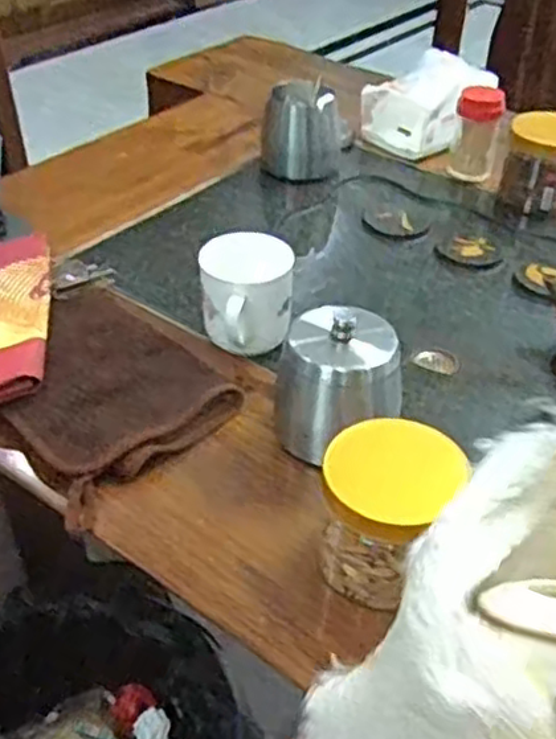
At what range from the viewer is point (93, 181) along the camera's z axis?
34.16 inches

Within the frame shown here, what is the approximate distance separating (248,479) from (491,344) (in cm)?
26.1

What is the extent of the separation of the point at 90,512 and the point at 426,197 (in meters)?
0.572

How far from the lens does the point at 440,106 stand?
0.901 metres

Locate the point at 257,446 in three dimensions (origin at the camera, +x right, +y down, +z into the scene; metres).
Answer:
(-0.015, 0.055, 0.587)

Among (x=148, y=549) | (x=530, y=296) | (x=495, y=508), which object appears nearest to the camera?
(x=495, y=508)

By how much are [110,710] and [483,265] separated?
25.16 inches

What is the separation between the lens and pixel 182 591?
497 mm

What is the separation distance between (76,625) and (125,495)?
44.8 cm

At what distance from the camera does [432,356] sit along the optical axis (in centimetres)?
68.4

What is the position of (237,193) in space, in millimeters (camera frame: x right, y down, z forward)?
(-43, -188, 890)

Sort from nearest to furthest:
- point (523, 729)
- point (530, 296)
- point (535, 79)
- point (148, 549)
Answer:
point (523, 729) → point (148, 549) → point (530, 296) → point (535, 79)

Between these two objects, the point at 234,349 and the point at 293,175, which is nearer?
the point at 234,349

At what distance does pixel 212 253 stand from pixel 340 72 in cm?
74.2

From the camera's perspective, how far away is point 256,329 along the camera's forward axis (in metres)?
0.635

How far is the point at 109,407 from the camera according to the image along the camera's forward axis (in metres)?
0.583

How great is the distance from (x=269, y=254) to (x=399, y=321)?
149 mm

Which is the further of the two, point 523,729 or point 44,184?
point 44,184

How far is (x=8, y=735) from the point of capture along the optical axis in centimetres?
87.7

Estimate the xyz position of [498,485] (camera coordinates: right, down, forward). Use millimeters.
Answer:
(55, 29, 200)

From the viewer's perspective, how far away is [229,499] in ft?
1.832

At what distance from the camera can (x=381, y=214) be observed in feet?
2.809
